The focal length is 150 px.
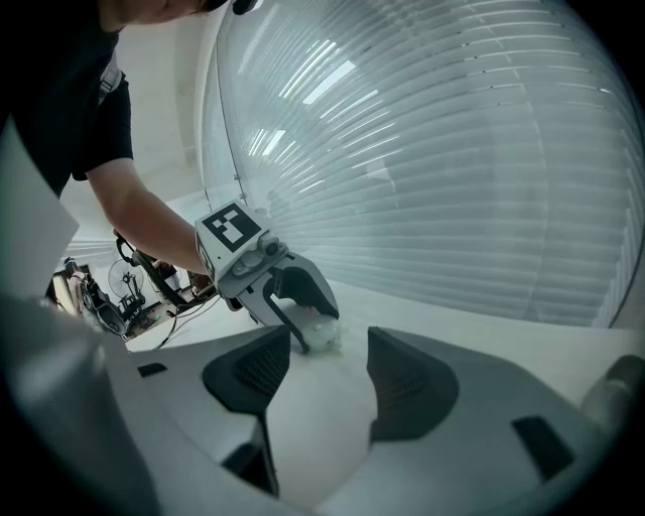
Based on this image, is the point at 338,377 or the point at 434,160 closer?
the point at 338,377

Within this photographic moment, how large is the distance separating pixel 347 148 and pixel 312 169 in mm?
108

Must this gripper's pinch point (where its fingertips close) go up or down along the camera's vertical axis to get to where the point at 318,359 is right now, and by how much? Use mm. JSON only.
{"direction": "down", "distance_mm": 65}

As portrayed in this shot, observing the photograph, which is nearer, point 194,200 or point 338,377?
point 338,377

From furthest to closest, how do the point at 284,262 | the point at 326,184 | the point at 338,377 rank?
the point at 326,184 > the point at 284,262 > the point at 338,377

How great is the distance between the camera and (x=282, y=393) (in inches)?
4.66

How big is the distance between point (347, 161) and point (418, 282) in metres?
0.264

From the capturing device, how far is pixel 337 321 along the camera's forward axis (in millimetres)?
179

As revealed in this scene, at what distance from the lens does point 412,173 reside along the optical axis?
193 mm

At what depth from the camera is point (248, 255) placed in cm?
17.1

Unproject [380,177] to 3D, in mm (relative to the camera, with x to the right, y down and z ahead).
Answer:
(92, -128, 233)

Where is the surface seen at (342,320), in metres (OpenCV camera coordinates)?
(0.023, 0.093, 0.201)

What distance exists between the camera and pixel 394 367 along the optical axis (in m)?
0.068

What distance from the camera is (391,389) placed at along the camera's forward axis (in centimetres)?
6.7

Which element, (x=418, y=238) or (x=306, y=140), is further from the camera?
(x=306, y=140)

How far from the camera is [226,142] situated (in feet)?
2.105

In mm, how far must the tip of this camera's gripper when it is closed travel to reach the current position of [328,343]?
74

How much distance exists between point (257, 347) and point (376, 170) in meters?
0.277

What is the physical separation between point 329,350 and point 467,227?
24.6 centimetres

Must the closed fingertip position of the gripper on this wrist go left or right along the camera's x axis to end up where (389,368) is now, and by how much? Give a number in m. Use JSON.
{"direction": "right", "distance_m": 0.044}

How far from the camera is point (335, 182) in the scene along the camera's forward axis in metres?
0.303

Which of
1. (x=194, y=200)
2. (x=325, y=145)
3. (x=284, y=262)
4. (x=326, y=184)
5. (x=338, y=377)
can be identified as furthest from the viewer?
(x=194, y=200)

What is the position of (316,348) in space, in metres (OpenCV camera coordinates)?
(-0.010, 0.108, 0.158)

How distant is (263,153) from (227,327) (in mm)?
528

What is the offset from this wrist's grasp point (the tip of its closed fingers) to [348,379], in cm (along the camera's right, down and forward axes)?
(2.8, 6.7, 1.4)

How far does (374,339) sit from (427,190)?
0.214 meters

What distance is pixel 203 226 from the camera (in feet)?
0.457
